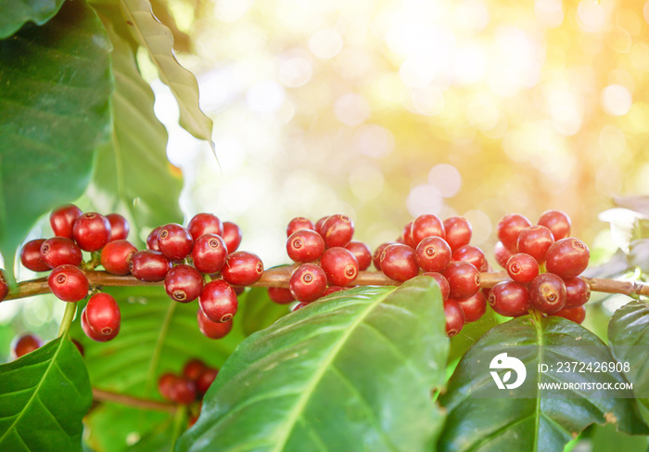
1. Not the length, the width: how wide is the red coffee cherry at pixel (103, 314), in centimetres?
1.4 cm
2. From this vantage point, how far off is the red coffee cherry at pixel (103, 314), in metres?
0.180 m
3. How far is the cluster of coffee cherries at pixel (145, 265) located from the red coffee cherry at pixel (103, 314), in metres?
0.020 m
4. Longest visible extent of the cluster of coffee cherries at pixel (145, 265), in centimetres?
7.8 cm
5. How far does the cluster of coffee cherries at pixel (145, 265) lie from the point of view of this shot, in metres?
0.181 m
